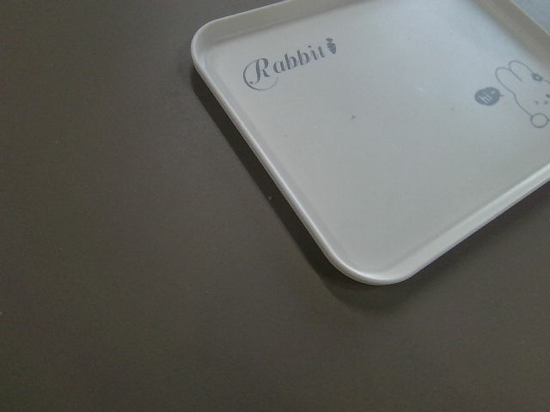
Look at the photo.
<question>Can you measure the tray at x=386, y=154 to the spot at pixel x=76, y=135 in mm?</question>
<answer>Just about 198 millimetres.</answer>
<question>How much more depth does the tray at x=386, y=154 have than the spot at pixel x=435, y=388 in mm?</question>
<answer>It's 65 millimetres deeper.</answer>
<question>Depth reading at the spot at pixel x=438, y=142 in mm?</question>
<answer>About 287 millimetres from the camera.</answer>
